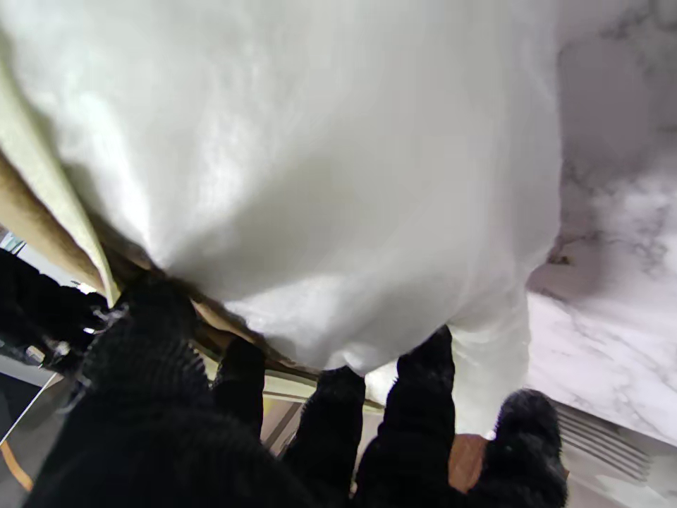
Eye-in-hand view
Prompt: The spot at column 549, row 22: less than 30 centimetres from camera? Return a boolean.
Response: True

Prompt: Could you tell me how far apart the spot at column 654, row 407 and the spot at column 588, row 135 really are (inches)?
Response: 10.9 inches.

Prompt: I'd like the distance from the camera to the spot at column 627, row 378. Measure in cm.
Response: 29.3 centimetres.

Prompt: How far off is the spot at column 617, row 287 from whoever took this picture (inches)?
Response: 8.3 inches.

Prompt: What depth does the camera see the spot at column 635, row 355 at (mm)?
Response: 261 millimetres.

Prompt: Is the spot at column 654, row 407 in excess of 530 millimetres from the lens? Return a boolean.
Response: False

